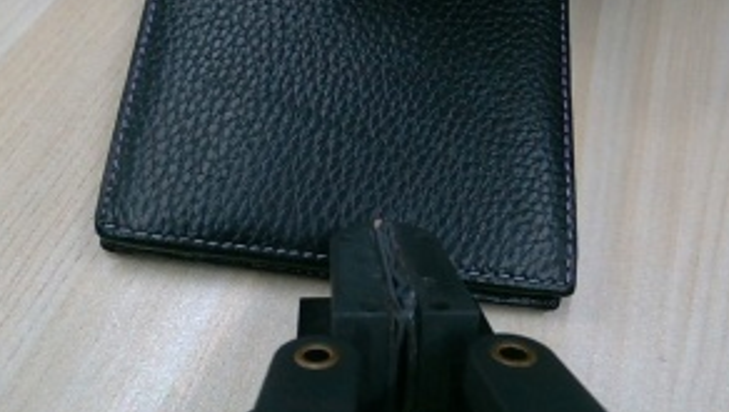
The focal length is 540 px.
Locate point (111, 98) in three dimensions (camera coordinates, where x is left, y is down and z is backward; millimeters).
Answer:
(63, -27, -133)

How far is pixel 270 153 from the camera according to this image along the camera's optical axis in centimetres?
11.9

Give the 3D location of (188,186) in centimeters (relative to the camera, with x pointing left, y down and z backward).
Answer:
(3.7, -0.4, -11.4)

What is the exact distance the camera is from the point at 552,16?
144 mm

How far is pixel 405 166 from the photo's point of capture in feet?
0.398

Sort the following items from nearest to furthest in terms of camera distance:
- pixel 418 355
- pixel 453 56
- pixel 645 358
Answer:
pixel 418 355
pixel 645 358
pixel 453 56

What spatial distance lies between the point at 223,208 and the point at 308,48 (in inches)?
1.79

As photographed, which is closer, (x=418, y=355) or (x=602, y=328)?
(x=418, y=355)

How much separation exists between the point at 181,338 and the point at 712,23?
0.174 metres

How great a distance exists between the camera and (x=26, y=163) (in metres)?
0.121

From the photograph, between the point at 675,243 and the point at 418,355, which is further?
the point at 675,243

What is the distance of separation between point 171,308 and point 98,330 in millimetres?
15

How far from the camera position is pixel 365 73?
130mm

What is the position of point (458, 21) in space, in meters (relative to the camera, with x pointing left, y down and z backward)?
(-0.023, -0.046, -0.139)

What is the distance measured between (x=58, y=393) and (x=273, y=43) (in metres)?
0.089

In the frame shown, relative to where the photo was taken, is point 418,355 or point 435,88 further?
point 435,88

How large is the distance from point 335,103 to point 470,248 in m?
0.045

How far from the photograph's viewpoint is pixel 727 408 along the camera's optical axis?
0.110 m

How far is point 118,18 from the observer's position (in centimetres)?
14.6

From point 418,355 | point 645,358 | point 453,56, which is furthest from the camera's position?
point 453,56

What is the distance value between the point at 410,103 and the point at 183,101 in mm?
52

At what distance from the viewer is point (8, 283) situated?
107mm

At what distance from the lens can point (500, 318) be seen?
0.115 m
